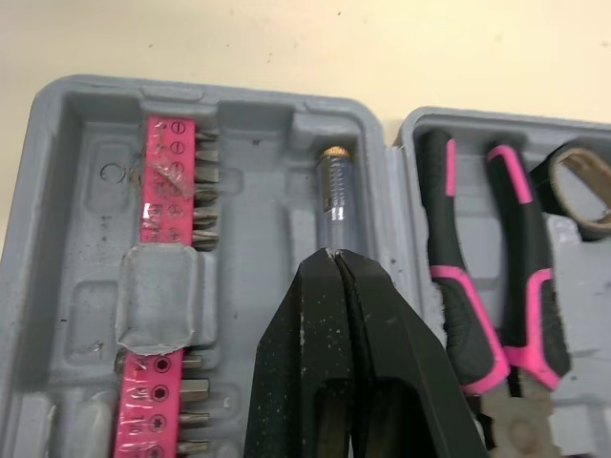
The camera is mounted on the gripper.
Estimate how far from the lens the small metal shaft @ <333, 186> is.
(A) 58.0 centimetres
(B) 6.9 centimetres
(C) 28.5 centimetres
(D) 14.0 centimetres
D
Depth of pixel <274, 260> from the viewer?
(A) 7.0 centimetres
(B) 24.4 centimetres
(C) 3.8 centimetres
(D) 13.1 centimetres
D
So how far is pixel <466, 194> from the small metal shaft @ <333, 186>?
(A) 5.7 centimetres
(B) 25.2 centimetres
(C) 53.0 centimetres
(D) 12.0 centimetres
A
